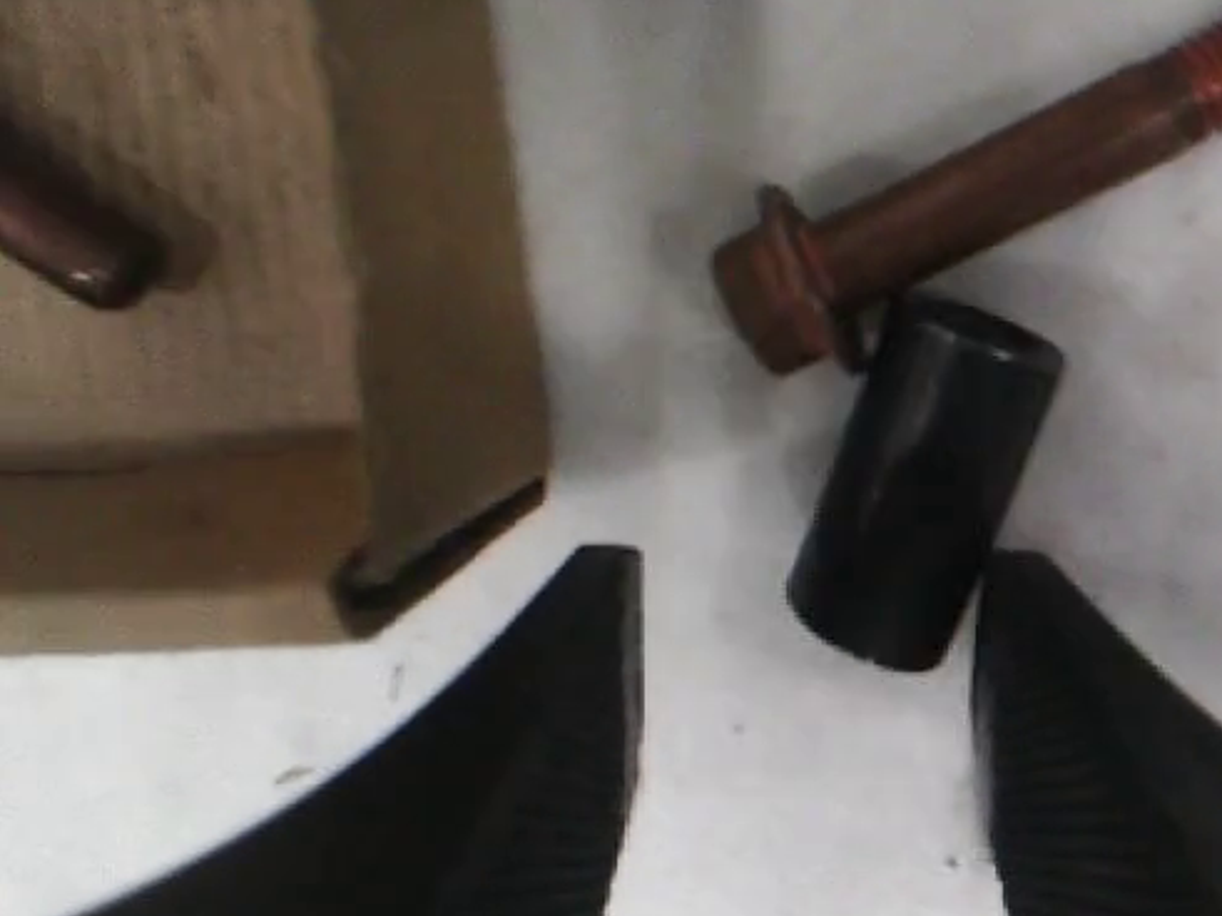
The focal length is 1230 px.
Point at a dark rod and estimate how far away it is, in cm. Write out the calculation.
Position in the image: (70, 240)
Endpoints: (21, 265), (88, 185)
Size in the image = √((88 − 21)² + (265 − 185)²) = 104 px
Real size ≈ 1.1 cm
Distance = focal length × real size / size in the image = 1230 × 1.1 / 104 = 13.0 cm
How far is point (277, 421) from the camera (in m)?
0.15
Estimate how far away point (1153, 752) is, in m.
0.08
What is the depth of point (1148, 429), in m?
0.13
